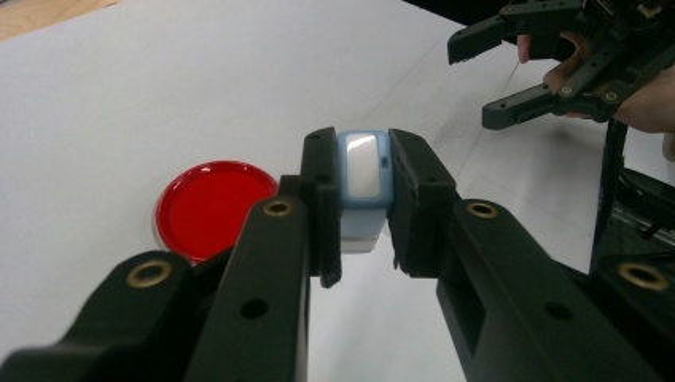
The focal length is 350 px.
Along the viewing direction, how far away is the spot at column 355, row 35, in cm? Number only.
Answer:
38.9
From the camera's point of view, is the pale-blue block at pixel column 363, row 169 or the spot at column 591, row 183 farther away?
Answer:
spot at column 591, row 183
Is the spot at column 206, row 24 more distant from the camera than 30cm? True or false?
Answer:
true
